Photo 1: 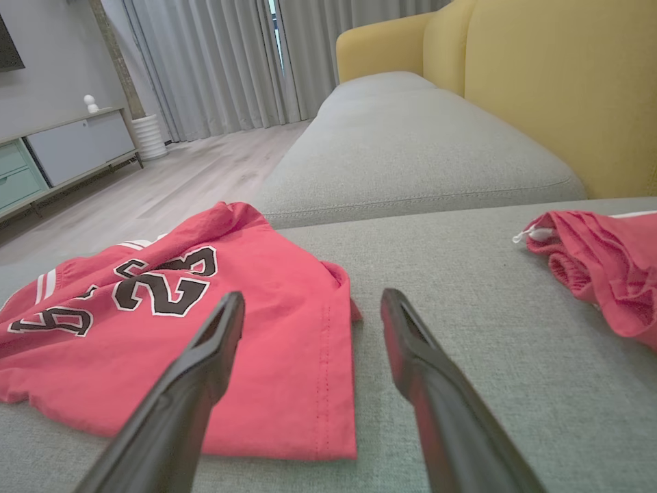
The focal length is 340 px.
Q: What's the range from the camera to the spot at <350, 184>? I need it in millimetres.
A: Looks like 574 mm.
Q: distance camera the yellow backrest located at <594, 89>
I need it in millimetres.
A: About 533 mm from the camera.
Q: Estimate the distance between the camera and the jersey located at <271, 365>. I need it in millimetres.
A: The camera is 200 mm from the jersey located at <271, 365>.
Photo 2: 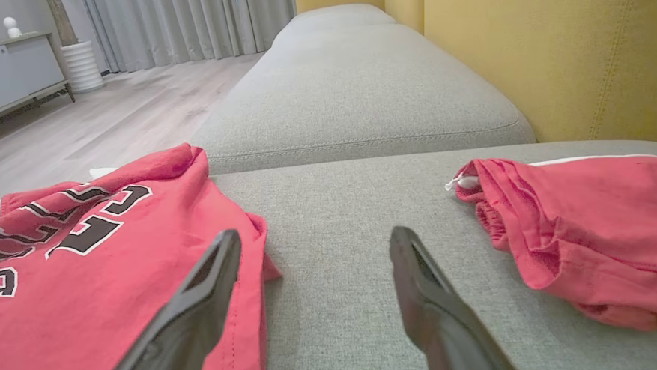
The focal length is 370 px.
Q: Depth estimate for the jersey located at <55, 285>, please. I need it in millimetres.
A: Approximately 220 mm.
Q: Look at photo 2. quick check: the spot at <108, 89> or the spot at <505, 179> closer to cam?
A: It looks like the spot at <505, 179> is nearer.
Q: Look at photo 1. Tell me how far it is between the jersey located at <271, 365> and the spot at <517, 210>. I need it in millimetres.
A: Looks like 328 mm.
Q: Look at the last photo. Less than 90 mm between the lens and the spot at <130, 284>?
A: No.
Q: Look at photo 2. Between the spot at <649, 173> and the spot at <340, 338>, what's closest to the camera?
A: The spot at <340, 338> is closer to the camera.
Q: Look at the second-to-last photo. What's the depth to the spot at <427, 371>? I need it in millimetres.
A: It's 82 mm away.
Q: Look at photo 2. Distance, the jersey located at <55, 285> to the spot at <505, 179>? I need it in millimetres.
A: I'd say 294 mm.
